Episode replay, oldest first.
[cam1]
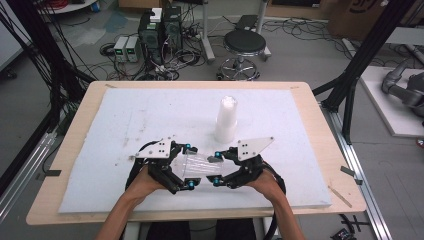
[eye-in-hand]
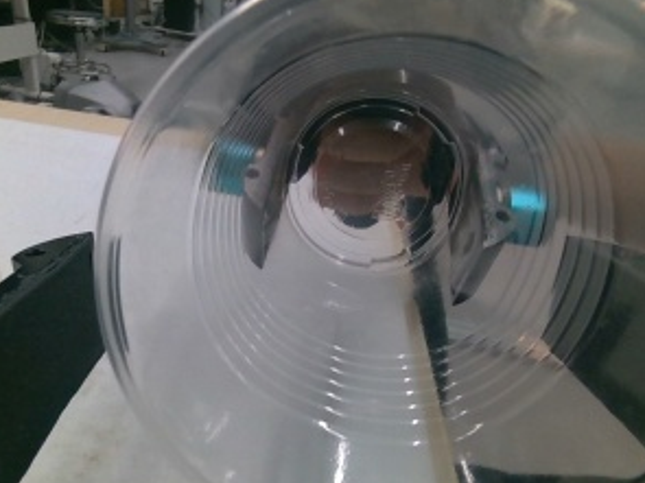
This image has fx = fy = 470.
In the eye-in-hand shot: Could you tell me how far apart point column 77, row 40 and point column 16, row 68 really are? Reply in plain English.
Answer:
~0.64m
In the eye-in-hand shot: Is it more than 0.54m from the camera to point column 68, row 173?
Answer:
no
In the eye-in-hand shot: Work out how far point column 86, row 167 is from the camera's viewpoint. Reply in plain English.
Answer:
0.44m or so.
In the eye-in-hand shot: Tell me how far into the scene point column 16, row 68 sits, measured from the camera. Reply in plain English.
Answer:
It's about 2.49m away.
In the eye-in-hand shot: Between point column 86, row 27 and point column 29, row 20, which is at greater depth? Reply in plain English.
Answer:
Point column 86, row 27 is the farther one.
